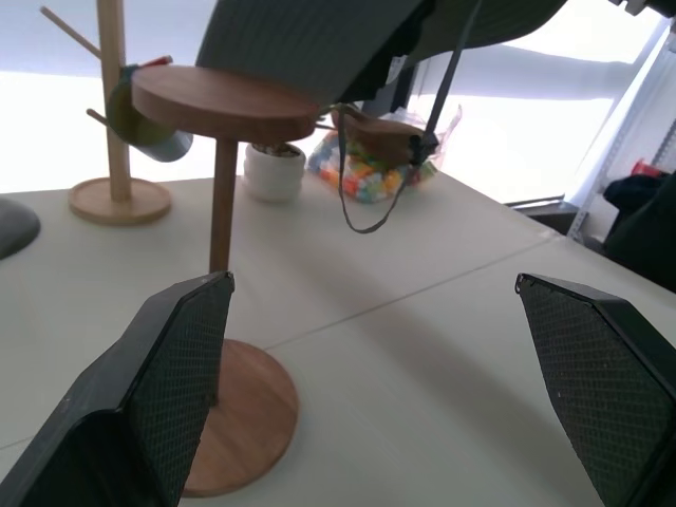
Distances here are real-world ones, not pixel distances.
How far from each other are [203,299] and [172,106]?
0.115 metres

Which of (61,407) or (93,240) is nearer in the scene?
(61,407)

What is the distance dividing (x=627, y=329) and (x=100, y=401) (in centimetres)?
8.3

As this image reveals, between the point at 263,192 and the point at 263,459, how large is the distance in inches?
15.87

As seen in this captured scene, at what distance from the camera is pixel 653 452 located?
0.061 meters

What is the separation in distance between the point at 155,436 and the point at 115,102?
0.446 meters

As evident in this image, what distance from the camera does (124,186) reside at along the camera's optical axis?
20.02 inches

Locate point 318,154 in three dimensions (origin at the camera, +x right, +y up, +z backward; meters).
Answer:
(-0.034, 0.180, -0.745)

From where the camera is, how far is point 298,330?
398 mm

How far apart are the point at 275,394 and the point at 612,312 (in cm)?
28.4

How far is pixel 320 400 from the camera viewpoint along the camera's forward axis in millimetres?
335

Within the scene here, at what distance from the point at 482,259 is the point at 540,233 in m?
0.210

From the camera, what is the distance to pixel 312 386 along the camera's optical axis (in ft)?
1.134

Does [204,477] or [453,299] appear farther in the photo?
[453,299]

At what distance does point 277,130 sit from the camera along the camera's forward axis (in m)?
0.176

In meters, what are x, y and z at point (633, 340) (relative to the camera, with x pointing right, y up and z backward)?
(0.048, -0.014, -0.067)

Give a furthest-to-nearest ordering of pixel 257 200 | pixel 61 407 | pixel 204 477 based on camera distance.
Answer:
pixel 257 200, pixel 204 477, pixel 61 407

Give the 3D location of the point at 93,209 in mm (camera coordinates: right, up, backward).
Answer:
(-289, 54, -489)

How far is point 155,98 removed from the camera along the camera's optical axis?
0.553 feet

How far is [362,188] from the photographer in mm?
677

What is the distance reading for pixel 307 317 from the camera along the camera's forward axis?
41.6 centimetres

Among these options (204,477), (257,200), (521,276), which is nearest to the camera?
(521,276)

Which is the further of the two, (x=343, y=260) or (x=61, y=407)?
(x=343, y=260)
